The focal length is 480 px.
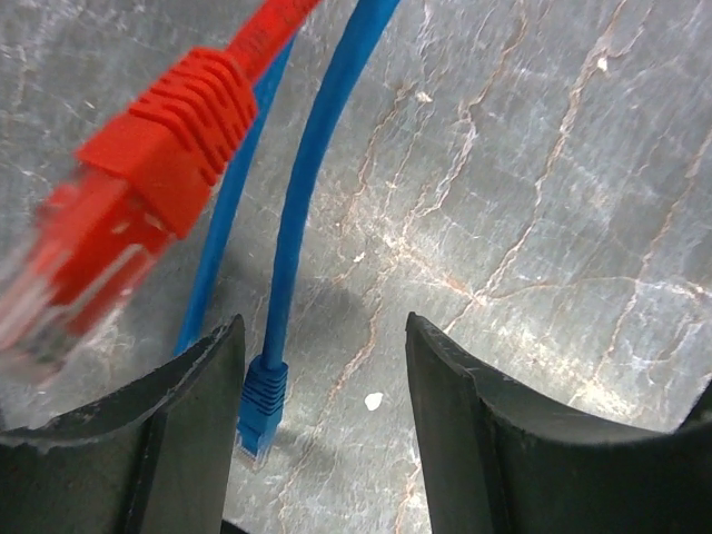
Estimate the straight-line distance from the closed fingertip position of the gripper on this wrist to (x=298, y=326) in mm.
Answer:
21

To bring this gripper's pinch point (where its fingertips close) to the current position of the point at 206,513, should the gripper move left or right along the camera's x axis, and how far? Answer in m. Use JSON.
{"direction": "left", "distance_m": 0.022}

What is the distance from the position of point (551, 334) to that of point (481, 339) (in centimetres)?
3.4

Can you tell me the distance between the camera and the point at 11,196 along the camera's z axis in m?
0.13

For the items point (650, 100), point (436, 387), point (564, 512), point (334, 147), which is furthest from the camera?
point (650, 100)

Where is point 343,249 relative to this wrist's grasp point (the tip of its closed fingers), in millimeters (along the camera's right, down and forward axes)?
(5, -25, 19)

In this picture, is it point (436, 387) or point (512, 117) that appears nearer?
point (436, 387)

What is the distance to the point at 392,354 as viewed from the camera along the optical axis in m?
0.18

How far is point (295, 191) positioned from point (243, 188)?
0.060ft

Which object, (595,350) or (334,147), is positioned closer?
(334,147)

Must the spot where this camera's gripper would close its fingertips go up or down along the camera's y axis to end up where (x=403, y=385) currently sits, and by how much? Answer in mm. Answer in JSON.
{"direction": "down", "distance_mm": 26}

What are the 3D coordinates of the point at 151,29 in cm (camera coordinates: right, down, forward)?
(-6.0, -6.9, 13.7)

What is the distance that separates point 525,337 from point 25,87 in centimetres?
19.3

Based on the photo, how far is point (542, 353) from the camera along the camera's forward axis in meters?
0.20

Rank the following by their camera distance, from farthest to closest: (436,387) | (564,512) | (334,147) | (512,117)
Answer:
(512,117) > (334,147) > (436,387) > (564,512)

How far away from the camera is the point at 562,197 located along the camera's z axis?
0.20 meters

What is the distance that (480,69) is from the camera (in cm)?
17.5

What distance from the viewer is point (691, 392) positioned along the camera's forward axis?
240mm

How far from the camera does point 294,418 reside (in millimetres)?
172

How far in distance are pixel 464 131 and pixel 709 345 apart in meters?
0.17

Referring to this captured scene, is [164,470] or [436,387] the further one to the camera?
[436,387]

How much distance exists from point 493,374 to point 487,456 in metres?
0.03

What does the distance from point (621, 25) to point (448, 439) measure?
0.595 feet

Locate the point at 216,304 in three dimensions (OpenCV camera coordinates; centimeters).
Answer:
(-4.6, 1.2, 15.6)

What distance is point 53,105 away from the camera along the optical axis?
0.13 meters

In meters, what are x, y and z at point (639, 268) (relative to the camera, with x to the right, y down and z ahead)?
(0.123, 0.001, 0.216)

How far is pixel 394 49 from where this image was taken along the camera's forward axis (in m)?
0.16
